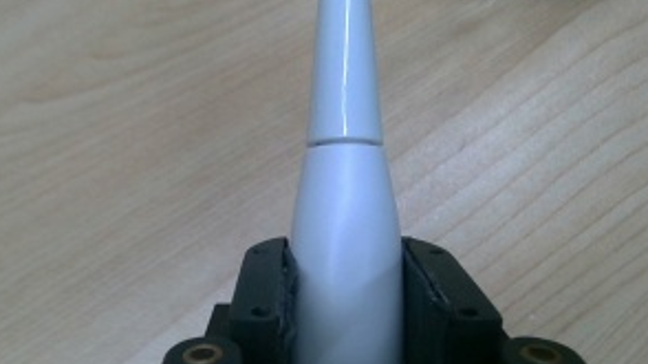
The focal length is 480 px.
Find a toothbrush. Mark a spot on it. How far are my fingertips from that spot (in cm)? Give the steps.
Where the fingertips would meet: at (336, 283), depth ≈ 11.4 cm
Toothbrush: at (343, 261), depth ≈ 9.0 cm
Forward = object depth - fingertip depth = 9.0 - 11.4 = -2.4 cm
Right of the fingertips ≈ -0.1 cm
Down from the fingertips ≈ -0.6 cm
Straight-line distance = √(forward² + right² + down²) = √((-2.4)² + (-0.1)² + (-0.6)²) = 2.5 cm
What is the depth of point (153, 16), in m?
0.183
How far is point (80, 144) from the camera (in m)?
0.175
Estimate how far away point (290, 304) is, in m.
0.089
